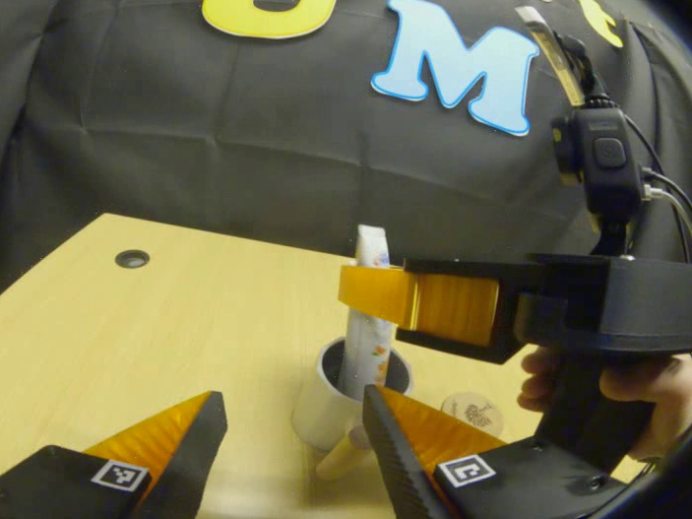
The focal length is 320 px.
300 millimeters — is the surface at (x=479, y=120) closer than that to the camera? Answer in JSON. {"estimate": false}
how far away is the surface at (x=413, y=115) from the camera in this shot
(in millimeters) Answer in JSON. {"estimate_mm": 556}
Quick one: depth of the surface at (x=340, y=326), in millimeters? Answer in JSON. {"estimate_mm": 444}
